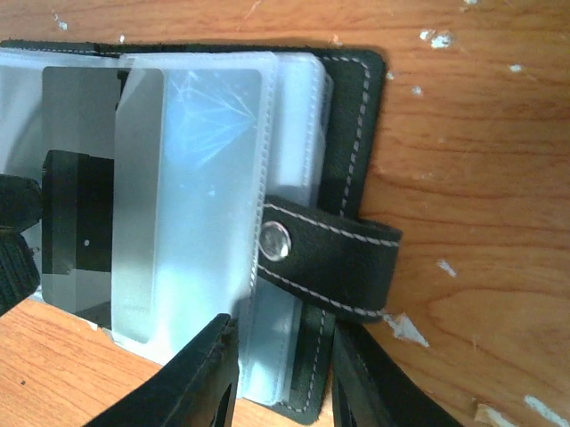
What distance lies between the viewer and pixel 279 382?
0.320ft

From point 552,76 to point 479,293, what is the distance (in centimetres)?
5.0

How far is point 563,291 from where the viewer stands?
7.6cm

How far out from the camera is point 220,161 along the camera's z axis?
0.299ft

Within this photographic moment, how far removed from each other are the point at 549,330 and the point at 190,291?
0.295 ft

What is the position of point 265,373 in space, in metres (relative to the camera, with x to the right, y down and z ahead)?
(-0.005, 0.045, 0.098)

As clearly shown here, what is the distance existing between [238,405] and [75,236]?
7.9 centimetres

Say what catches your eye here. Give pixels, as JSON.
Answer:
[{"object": "clear pocket leaf", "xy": [191, 196]}]

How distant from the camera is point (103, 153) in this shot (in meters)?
0.109

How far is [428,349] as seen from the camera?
0.290 ft

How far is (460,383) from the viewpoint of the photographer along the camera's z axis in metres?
0.086

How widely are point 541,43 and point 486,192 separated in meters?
0.033

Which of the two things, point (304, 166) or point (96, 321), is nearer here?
point (304, 166)

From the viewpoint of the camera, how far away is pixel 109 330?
0.118 metres

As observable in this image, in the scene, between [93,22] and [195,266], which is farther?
[93,22]

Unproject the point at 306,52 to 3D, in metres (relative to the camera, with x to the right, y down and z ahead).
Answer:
(0.006, -0.043, 0.092)

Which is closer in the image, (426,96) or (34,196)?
(426,96)

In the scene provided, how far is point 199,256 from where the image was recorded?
0.098 metres
